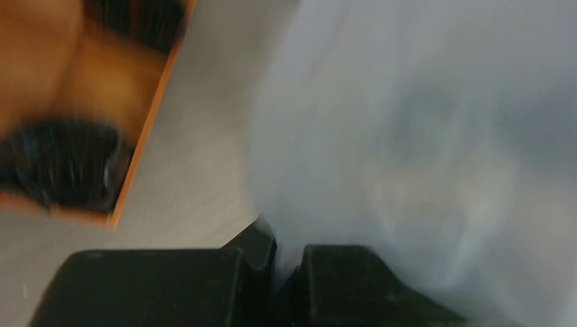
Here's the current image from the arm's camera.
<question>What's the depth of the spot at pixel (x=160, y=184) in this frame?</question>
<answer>Around 35.9 cm.</answer>
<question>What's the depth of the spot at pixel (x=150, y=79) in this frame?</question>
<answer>Around 34.9 cm.</answer>
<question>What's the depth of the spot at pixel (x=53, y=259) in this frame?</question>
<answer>Around 30.8 cm.</answer>
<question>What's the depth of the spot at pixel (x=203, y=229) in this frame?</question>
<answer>Around 38.2 cm.</answer>
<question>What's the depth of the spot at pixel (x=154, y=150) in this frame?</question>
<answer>Around 35.7 cm.</answer>
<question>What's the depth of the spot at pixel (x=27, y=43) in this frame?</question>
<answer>Around 29.8 cm.</answer>
